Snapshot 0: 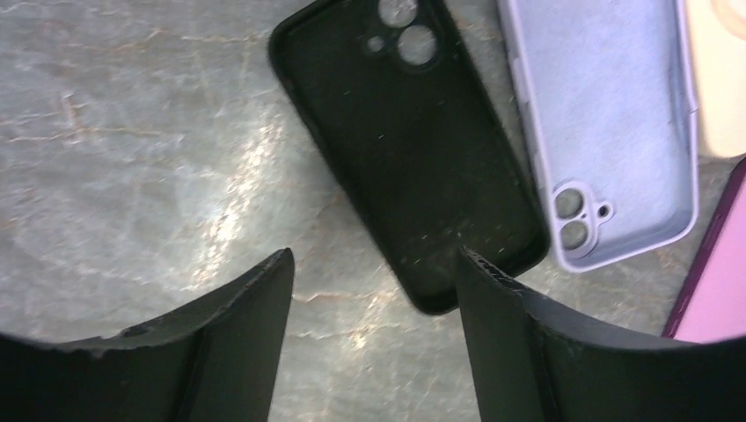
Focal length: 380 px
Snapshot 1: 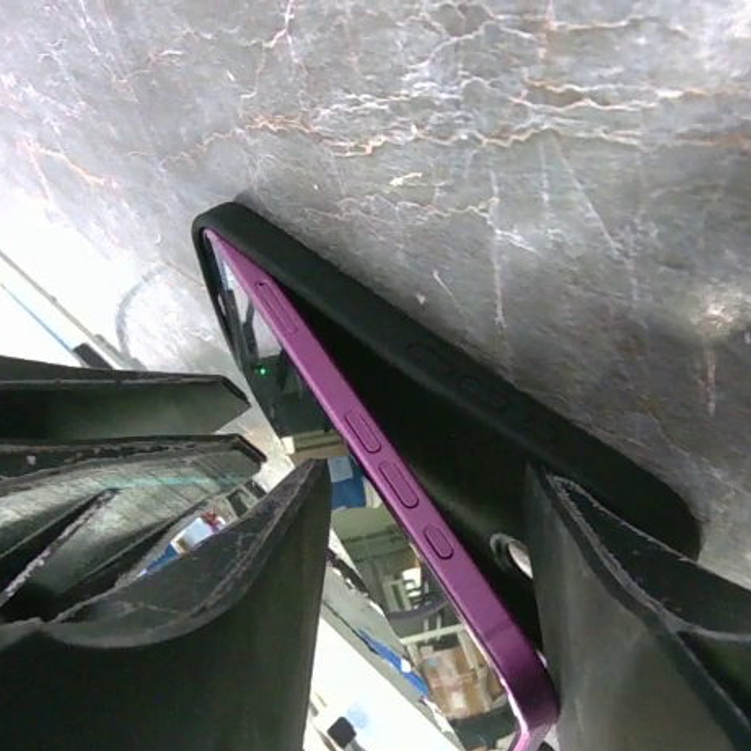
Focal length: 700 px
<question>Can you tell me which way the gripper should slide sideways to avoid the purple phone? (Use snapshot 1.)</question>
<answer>left</answer>
